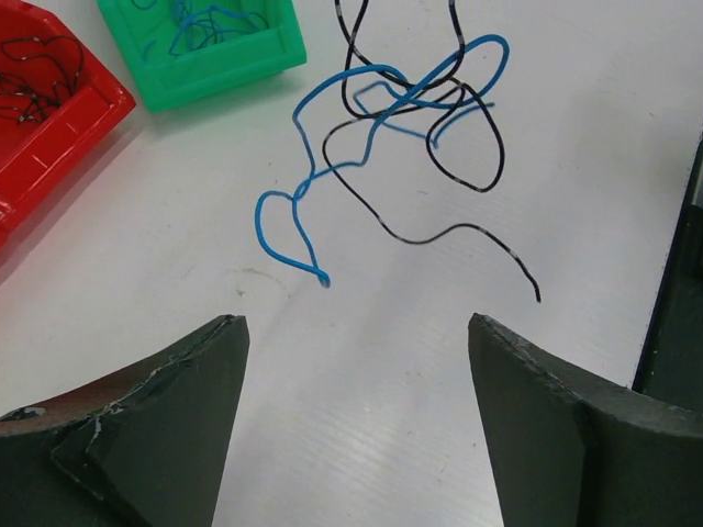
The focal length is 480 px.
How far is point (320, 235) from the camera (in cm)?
31.7
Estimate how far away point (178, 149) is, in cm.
34.4
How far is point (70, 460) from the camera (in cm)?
6.1
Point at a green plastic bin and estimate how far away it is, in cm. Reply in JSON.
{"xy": [181, 77], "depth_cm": 32.1}
